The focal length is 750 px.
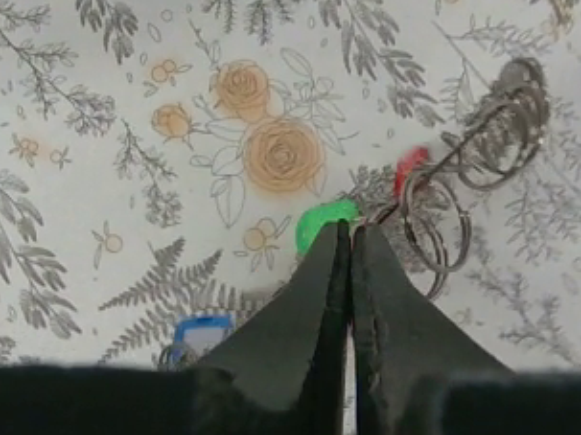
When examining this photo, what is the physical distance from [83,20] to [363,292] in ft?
1.058

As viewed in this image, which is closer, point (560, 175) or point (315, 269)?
point (315, 269)

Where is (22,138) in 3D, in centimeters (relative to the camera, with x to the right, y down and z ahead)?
(-13.0, -3.9, 37.7)

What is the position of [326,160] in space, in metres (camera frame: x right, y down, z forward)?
(0.019, -0.029, 0.375)

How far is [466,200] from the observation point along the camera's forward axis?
0.372 meters

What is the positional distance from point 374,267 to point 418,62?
0.942ft

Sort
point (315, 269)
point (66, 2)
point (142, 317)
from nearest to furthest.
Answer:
1. point (315, 269)
2. point (142, 317)
3. point (66, 2)

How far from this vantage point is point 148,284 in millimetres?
365

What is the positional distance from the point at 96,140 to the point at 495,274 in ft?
0.678

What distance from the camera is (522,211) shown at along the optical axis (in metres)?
0.371

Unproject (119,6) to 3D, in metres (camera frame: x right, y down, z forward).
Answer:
(-0.088, -0.109, 0.388)

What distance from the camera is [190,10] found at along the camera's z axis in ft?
1.274

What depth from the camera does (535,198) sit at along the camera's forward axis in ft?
1.221

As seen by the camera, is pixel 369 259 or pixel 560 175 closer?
pixel 369 259

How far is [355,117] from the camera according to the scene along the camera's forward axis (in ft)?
1.243

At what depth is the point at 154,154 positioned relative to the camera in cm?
37.5

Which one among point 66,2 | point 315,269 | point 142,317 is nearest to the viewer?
point 315,269

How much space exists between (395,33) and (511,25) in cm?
6.3

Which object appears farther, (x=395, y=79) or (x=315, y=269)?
(x=395, y=79)

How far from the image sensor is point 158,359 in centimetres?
36.0

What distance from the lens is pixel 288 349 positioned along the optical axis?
86mm

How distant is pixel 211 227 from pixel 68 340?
83 millimetres

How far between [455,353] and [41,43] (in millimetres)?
349
